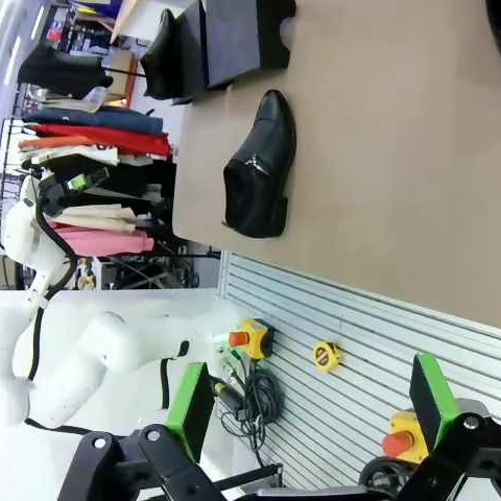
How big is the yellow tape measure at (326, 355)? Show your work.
Physical size ~ 6.1 cm
Edge pixels: (326, 342), (326, 371)
Size in the image = 371 - 342 = 29 px
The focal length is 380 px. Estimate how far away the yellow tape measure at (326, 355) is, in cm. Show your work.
Depth = focal length * physical size / size in the image = 380 * 6.1 / 29 = 79.9 cm
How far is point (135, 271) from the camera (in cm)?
333.4
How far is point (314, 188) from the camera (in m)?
0.608
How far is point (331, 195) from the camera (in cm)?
57.9
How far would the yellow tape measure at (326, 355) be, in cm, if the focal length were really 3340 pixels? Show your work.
Depth = focal length * physical size / size in the image = 3340 * 6.1 / 29 = 702.6 cm
